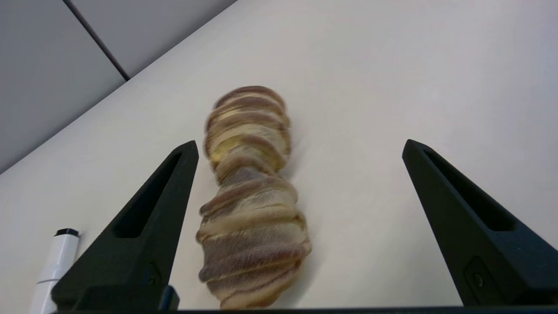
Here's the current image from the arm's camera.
Q: Guess how far the long bread near (250, 196) is from the lens.
A: 14.6cm.
Q: Guess how far the point at (251, 170) is from the lens.
A: 16.5cm.
Q: Guess how far the point at (112, 209) is from the lens.
A: 22.8cm.
Q: Guess how far the point at (249, 272) is from the lens.
A: 12.9cm.
Q: Guess how far the point at (324, 97) is from the lens.
A: 25.5cm.
